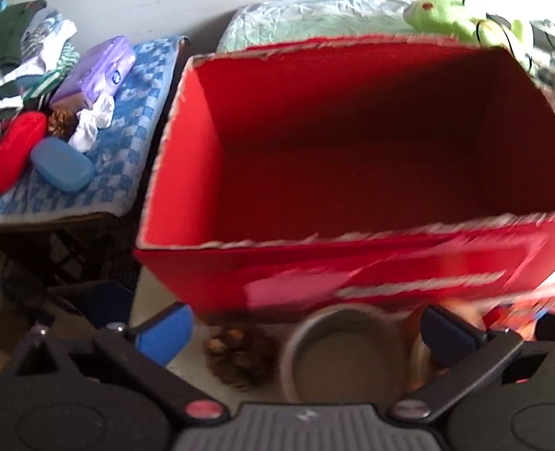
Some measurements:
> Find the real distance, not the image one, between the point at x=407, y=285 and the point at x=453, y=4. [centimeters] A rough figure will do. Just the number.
47
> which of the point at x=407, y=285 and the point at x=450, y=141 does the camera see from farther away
point at x=450, y=141
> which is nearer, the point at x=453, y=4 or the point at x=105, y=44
point at x=453, y=4
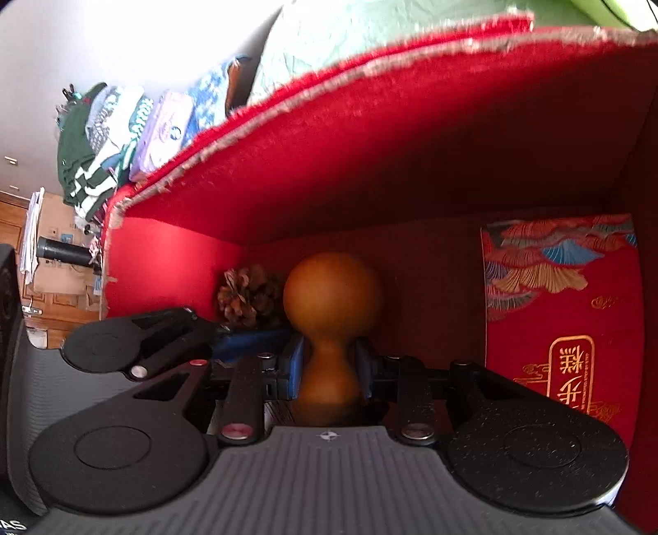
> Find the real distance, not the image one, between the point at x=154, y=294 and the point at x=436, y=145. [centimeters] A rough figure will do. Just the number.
21
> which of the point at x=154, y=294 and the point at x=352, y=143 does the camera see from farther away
point at x=154, y=294
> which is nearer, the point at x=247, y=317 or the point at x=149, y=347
point at x=149, y=347
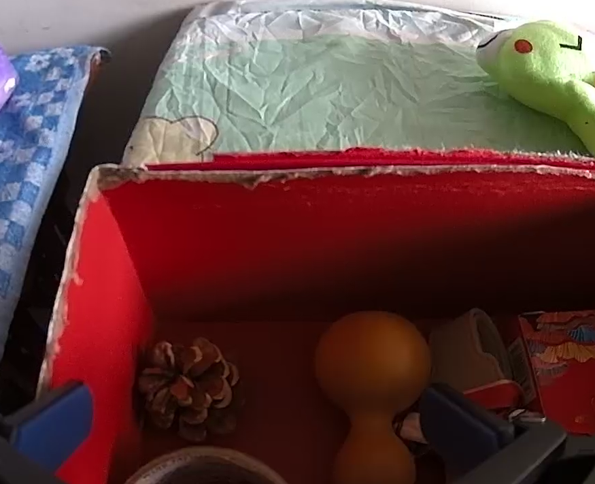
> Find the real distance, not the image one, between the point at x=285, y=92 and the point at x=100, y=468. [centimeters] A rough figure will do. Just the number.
37
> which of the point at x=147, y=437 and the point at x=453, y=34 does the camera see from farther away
point at x=453, y=34
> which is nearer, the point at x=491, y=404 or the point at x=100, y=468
point at x=100, y=468
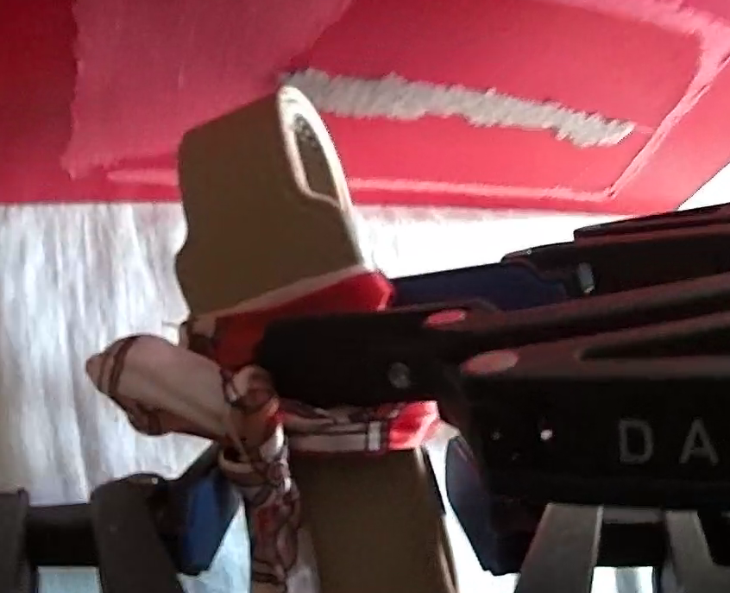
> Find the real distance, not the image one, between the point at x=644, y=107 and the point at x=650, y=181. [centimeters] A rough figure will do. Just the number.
5
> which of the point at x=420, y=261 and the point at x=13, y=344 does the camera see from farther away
point at x=420, y=261
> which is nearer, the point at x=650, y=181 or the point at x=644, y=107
point at x=644, y=107
